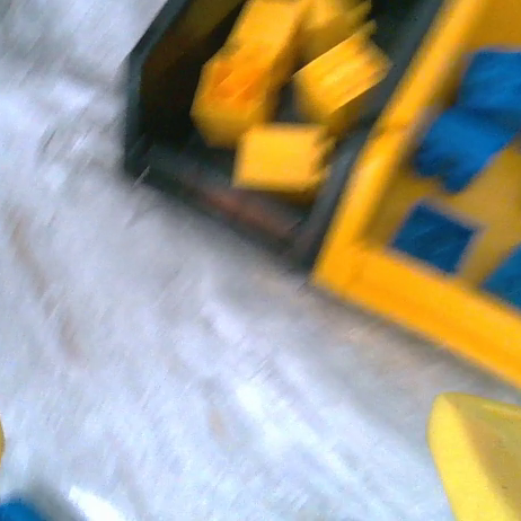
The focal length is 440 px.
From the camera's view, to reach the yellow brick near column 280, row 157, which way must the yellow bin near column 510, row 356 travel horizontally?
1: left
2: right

1

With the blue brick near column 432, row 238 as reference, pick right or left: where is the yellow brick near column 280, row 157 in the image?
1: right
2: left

2

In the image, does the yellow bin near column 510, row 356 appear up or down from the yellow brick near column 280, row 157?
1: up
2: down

2

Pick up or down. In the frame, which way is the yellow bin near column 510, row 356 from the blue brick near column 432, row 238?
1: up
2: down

2

